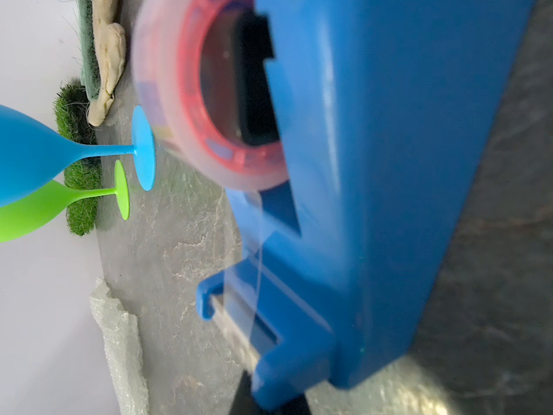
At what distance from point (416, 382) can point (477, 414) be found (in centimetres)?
1.5

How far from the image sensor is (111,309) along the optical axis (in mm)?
467

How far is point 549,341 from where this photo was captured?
6.2 centimetres

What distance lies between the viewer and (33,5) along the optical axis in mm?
367

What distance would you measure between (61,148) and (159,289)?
0.15m

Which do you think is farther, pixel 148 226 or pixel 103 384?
pixel 103 384

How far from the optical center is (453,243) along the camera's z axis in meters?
0.07

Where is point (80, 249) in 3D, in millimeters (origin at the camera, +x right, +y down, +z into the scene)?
(-502, 98, 739)

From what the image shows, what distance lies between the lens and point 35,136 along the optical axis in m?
0.21

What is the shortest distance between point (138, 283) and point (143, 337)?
7.3cm

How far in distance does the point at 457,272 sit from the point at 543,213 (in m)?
0.02

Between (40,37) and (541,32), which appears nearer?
(541,32)

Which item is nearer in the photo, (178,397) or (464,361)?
(464,361)

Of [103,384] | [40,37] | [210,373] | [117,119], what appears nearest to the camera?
[210,373]

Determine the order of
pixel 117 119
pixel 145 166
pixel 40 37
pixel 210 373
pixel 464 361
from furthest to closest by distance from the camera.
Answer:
1. pixel 40 37
2. pixel 117 119
3. pixel 145 166
4. pixel 210 373
5. pixel 464 361

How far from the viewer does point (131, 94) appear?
283mm

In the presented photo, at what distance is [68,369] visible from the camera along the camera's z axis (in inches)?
26.98

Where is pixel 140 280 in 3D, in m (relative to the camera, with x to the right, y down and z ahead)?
(-0.168, 0.083, 0.361)

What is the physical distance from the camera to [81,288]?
726 millimetres

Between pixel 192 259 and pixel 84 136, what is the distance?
1.461ft

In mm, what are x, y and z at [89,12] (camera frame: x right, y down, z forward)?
(-232, -226, 342)

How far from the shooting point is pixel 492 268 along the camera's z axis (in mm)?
67

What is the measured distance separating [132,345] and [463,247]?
0.45 meters
